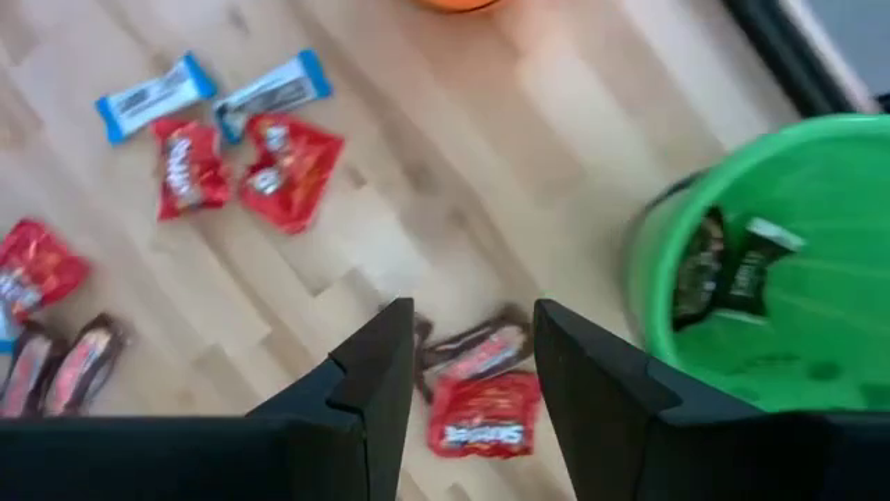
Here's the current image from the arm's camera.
Q: Treating the image as a 2D array with row 0 at the bottom, is the red packet at (x=192, y=167) in a lower-numbered row than the dark brown candy bar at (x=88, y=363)?
A: no
Q: Viewing this photo on a small screen that starts at the top and scrolls down, which of the dark brown candy bar or the red packet at (x=192, y=167) comes into view last?
A: the dark brown candy bar
Q: If this photo were mirrored horizontally, on which side of the dark brown candy bar would the gripper appear, left or right?
A: left
Q: If a curtain were drawn across the photo starting from the left edge, would the green basket at (x=804, y=361) be hidden before the centre is?
A: no
